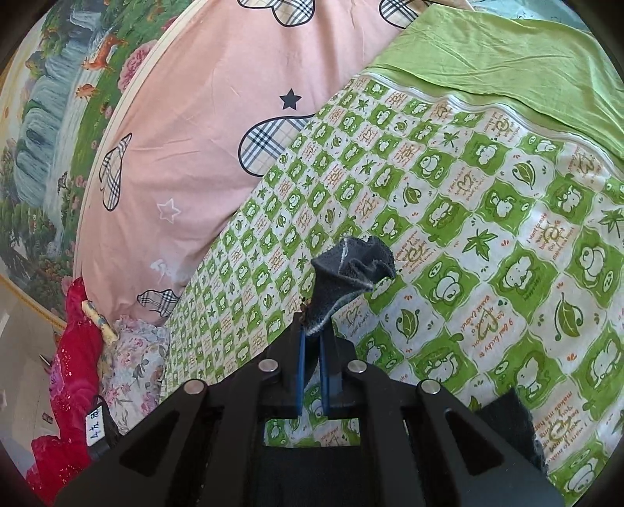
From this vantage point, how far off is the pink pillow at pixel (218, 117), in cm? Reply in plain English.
Along the camera's viewing axis, the pink pillow at pixel (218, 117) is 41.0cm out.
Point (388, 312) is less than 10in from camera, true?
Yes.
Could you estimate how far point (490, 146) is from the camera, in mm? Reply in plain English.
The camera is separated from point (490, 146) by 159mm.
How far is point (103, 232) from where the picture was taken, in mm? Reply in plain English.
The depth of point (103, 232) is 469mm.
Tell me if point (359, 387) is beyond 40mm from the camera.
Yes.
